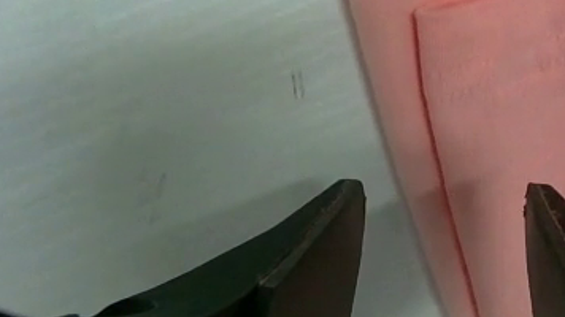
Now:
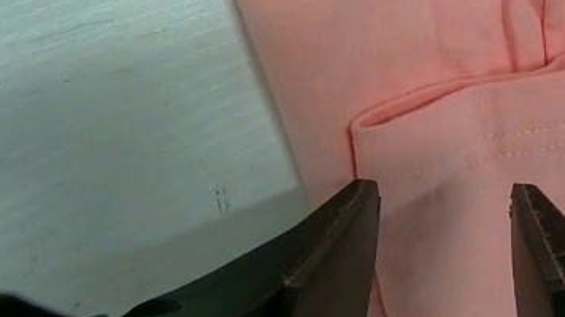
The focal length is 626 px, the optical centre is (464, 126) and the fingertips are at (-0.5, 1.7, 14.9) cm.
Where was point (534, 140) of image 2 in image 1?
out of view
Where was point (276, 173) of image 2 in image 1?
[344, 59]
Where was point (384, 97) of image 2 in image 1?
out of view
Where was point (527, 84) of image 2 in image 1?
out of view
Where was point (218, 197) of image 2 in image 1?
[293, 82]
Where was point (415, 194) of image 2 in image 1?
[482, 88]
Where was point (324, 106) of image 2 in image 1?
out of view
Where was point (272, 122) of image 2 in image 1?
[340, 6]
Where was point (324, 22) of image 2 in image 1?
out of view
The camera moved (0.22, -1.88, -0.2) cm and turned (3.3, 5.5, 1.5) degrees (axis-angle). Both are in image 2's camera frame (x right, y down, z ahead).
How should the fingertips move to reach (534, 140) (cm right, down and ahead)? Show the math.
Same point in image 1: out of view, so can't triangulate
Estimated depth: about 19.1 cm
Right of the camera = (x - centre x) * depth / focal length = (534 - 464) * 19.1 / 626 = 2.1 cm
Down from the camera = (y - centre y) * depth / focal length = (140 - 126) * 19.1 / 626 = 0.4 cm
From the fingertips = (right, down, depth) - fingertips = (2.1, 0.4, 19.1) - (-0.5, 1.7, 14.9) = (2.6, -1.3, 4.2) cm
Would the fingertips close on that exact spot? no
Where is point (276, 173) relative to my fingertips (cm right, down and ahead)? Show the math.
Same point in image 1: (344, 59)
Lens distortion: small
Without the rotation = (344, 59) rotated by (-3.3, -5.5, -1.5) degrees = (280, 98)
Parallax in y = 98 - 173 = -75 px
Pixels from centre = 98 - 126 = -28 px
Depth = (focal length * move down - pixels from centre * move ahead) / parallax = (626 * (-1.88) - (-28) * (-0.2)) / (-75) = (-1176.88 - 5.6) / (-75) = -1182.48 / (-75) = 15.8 cm
Right of the camera = (x - centre x) * depth / focal length = (276 - 464) * 15.8 / 626 = -4.7 cm
Down from the camera = (y - centre y) * depth / focal length = (173 - 126) * 15.8 / 626 = 1.2 cm
From the fingertips = (right, down, depth) - fingertips = (-4.7, 1.2, 15.8) - (-0.5, 1.7, 14.9) = (-4.2, -0.5, 0.9) cm
Would the fingertips close on that exact spot? maybe
